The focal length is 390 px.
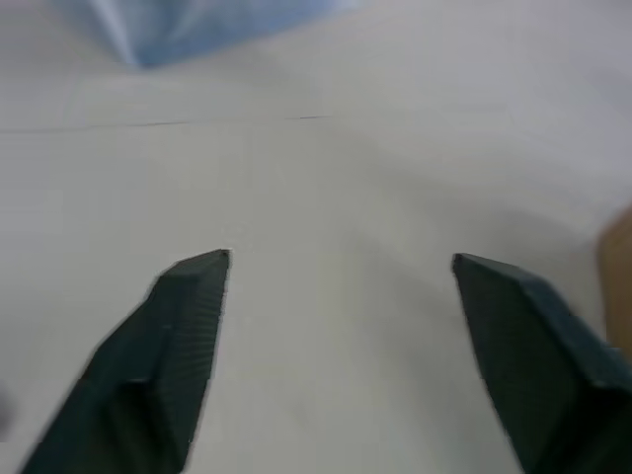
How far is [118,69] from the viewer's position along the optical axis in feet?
0.90

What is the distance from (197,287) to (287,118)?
0.21 metres

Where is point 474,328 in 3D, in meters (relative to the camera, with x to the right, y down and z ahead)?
(0.035, 0.020, 0.086)

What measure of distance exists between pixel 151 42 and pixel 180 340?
0.965 ft

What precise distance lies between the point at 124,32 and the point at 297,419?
0.32 meters

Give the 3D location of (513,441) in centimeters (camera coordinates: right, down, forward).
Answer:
(3.6, 3.7, 7.0)

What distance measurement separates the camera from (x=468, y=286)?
0.09m

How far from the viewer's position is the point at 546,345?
0.206 feet

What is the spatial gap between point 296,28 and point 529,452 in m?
0.35

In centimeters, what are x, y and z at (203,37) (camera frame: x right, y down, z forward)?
(-7.9, -14.4, 27.6)

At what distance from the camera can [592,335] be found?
0.06 m

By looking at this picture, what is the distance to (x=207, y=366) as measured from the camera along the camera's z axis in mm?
78

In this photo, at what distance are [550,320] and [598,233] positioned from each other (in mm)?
209

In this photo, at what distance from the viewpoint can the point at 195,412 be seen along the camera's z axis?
7.1cm

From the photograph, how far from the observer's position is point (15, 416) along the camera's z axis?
0.424 feet

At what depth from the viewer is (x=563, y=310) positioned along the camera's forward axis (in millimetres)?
67

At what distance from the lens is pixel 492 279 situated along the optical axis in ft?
0.27

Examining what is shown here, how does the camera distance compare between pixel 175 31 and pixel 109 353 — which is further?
pixel 175 31

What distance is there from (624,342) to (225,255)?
0.19m
